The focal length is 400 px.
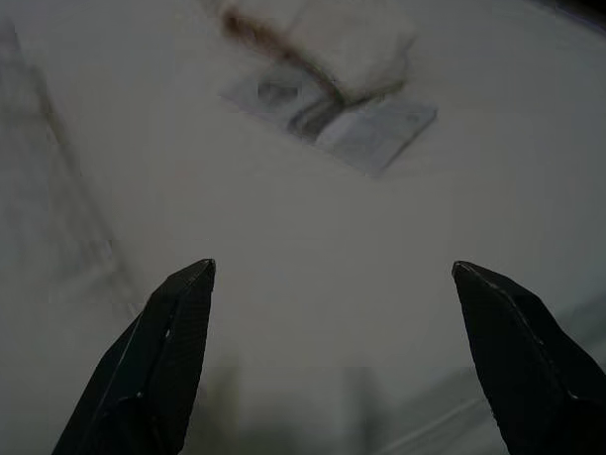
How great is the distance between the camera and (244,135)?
0.396 m

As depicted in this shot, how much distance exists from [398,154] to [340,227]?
115 mm

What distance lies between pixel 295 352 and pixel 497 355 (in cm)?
18.3

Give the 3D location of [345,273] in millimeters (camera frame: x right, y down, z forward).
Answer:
(31, 34, 296)

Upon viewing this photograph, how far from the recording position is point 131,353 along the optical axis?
74 millimetres

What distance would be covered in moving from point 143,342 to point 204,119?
1.209ft

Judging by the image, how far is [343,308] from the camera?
0.278 metres

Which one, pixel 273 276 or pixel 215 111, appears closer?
pixel 273 276

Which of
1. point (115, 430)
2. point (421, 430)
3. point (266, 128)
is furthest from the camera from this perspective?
point (266, 128)

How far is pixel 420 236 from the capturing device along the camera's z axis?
32.1cm

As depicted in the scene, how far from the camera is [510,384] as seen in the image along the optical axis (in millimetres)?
83

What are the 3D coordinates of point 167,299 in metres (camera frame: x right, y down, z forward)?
(-0.029, 0.016, 0.087)

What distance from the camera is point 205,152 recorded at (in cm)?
37.8

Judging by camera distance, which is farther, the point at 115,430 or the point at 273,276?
the point at 273,276

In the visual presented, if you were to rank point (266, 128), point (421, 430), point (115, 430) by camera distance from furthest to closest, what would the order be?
point (266, 128), point (421, 430), point (115, 430)

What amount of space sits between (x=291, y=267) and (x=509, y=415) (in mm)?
221

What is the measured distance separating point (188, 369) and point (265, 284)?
0.657ft

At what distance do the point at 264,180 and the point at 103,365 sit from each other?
0.291 meters

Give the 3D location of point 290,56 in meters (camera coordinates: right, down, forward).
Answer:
(-0.014, -0.194, 0.450)

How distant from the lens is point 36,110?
16.12 inches

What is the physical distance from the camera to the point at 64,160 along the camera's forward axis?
1.165ft

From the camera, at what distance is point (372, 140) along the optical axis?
40.1 centimetres
